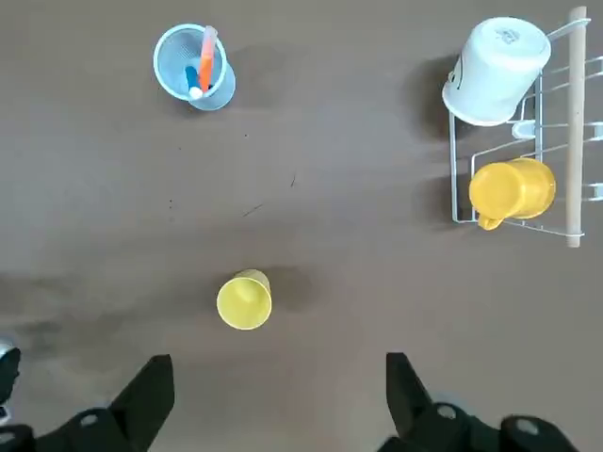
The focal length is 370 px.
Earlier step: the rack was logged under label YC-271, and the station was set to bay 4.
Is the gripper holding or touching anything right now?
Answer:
No, the black gripper parts at the bottom of the view aren't holding or touching any object.
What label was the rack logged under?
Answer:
The rack was logged under label YC-271.
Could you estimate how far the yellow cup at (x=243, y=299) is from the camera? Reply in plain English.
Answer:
The estimated depth of the yellow cup at (x=243, y=299) from the camera is 0.567 m.
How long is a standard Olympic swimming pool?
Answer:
50 metres
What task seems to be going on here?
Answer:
Putting cups on a rack
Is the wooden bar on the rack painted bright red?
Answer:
No, the bar on the rack is a pale, light wood colour, not bright red.
